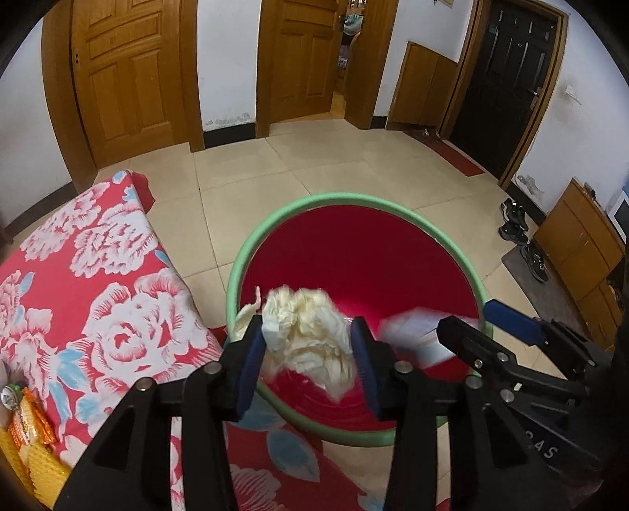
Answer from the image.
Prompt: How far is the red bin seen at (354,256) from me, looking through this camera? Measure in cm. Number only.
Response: 32.6

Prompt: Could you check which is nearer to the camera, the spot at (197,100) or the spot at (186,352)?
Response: spot at (186,352)

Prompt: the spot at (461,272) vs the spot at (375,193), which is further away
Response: spot at (375,193)

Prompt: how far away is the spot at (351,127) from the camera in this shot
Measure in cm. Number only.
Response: 178.5

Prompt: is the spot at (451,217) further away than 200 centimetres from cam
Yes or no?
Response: no

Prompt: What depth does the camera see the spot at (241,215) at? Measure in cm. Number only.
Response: 100.1

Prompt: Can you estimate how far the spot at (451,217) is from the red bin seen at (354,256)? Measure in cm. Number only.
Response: 113.8

